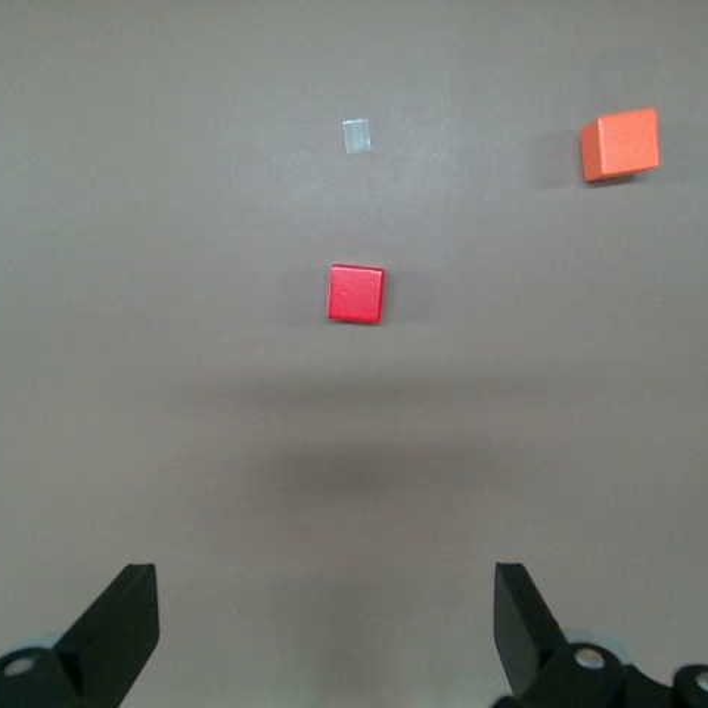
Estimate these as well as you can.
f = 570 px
**Question:** In the wrist image, what vertical offset does the red block have from the end effector's pointing axis?
**Answer:** 0.091 m up

**Question:** Distance the end effector must still advance to draw level with the red block?
**Answer:** 0.385 m

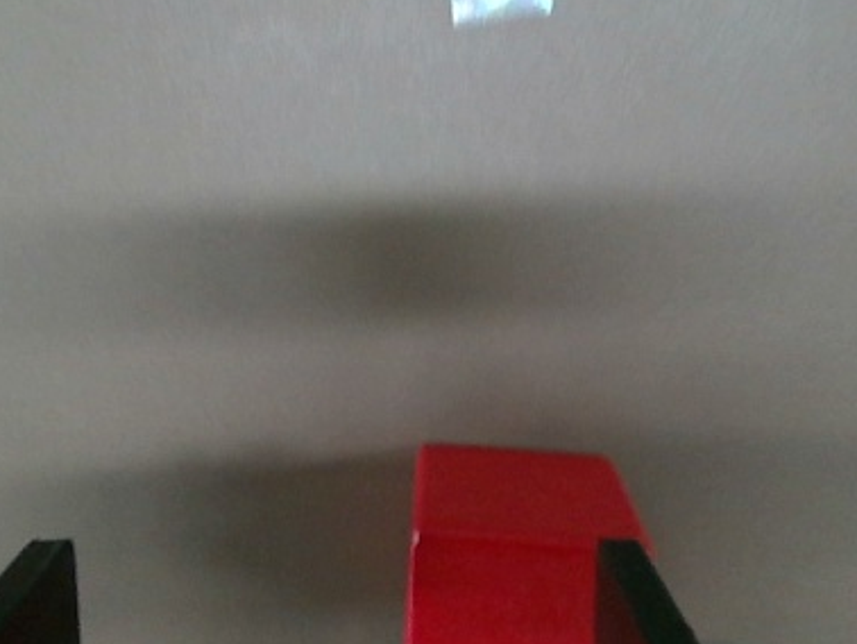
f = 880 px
**Question:** In the wrist image, what vertical offset does the red block at [511, 626] have from the end effector's pointing axis?
**Answer:** 0.018 m down

**Question:** Distance the end effector must still advance to draw level with the red block at [511, 626]?
**Answer:** 0.009 m

